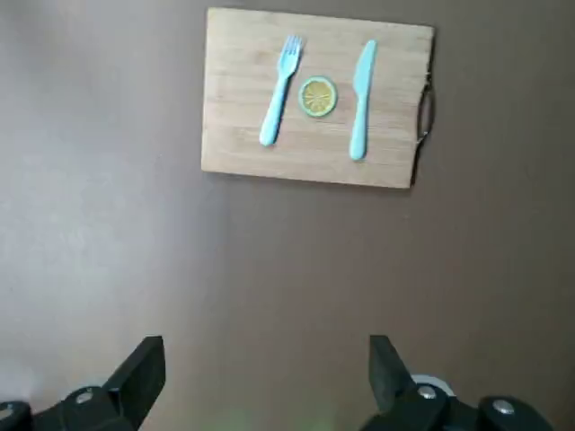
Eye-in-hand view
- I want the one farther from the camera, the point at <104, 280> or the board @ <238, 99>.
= point at <104, 280>
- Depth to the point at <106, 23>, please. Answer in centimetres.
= 52.3
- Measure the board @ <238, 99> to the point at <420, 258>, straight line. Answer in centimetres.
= 38.6
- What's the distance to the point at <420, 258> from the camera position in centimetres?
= 57.6
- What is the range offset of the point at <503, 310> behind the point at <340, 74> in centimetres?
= 8.1
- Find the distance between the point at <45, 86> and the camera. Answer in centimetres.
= 54.4
